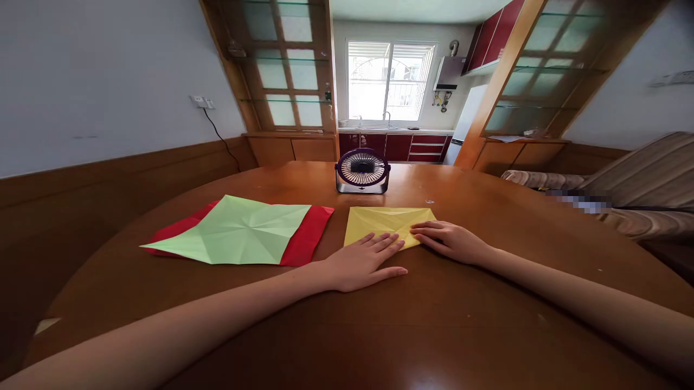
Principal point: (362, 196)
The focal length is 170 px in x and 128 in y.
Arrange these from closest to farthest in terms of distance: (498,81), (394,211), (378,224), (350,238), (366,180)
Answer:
1. (350,238)
2. (378,224)
3. (394,211)
4. (366,180)
5. (498,81)

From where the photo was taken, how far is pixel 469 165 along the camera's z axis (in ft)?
6.12

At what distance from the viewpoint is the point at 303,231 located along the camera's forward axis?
34.9 centimetres

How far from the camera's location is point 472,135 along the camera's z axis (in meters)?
1.84

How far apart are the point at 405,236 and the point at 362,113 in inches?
141.28

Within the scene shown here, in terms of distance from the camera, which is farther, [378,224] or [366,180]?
[366,180]

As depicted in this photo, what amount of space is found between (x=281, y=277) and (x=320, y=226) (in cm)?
16.0

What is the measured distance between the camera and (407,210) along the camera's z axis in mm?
442

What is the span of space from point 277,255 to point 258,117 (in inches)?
81.32

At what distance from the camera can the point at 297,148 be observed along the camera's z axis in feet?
5.52

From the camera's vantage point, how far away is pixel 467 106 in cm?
235.7

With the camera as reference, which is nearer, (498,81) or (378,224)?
(378,224)

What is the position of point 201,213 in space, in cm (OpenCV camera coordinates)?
(-36.7, 5.2, 39.4)

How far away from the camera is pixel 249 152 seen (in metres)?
1.66

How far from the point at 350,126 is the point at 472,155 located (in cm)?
224.8

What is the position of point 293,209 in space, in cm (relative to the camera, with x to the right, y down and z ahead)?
(-17.5, 4.3, 43.4)

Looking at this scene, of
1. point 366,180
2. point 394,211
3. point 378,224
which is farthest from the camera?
point 366,180

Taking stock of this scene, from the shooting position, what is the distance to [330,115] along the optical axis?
1.65m

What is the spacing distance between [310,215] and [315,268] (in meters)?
0.20

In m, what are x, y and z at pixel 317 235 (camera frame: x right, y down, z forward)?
(-0.089, 0.103, 0.339)

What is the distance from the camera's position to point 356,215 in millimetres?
418

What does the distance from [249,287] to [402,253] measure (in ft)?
0.75
